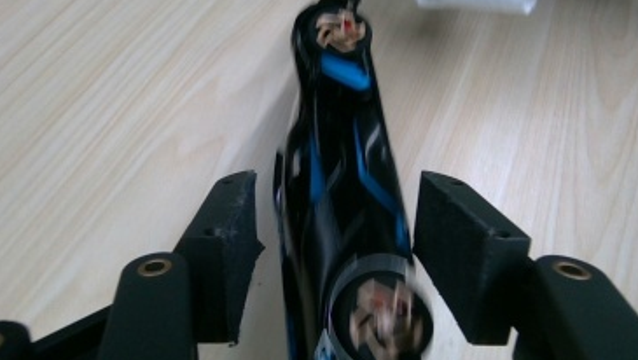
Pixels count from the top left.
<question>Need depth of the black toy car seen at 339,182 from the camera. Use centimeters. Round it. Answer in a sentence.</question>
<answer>The depth of the black toy car seen at 339,182 is 9 centimeters.</answer>
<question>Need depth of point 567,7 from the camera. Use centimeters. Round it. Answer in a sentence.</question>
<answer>The depth of point 567,7 is 22 centimeters.</answer>
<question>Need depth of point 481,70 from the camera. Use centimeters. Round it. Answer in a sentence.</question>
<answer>The depth of point 481,70 is 20 centimeters.</answer>
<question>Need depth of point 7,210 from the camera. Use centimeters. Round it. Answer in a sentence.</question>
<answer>The depth of point 7,210 is 17 centimeters.</answer>
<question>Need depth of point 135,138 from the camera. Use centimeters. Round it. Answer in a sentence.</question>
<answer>The depth of point 135,138 is 18 centimeters.</answer>
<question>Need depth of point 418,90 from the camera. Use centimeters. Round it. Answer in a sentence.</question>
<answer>The depth of point 418,90 is 20 centimeters.</answer>
